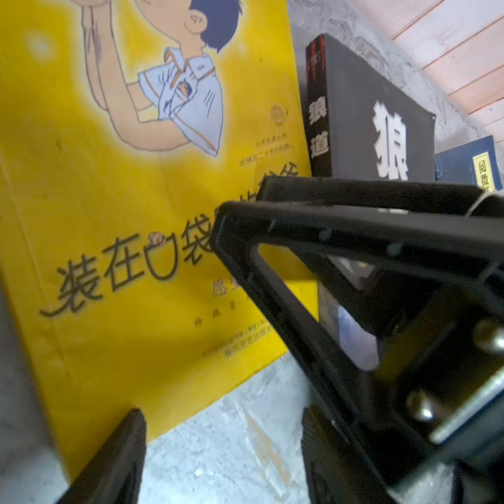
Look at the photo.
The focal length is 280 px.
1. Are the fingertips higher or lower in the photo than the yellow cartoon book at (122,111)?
The fingertips are lower in the photo.
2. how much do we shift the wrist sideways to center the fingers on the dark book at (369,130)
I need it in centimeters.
Looks like 9.0 cm right.
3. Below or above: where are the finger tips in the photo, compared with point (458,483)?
The finger tips appear above point (458,483) in the photo.
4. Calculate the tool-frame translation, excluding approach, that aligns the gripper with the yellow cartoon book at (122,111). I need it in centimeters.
It's 3.8 cm left and 8.6 cm up in the gripper's frame.
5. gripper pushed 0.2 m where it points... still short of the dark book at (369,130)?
No
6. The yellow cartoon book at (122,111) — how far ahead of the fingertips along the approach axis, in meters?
0.055 m.
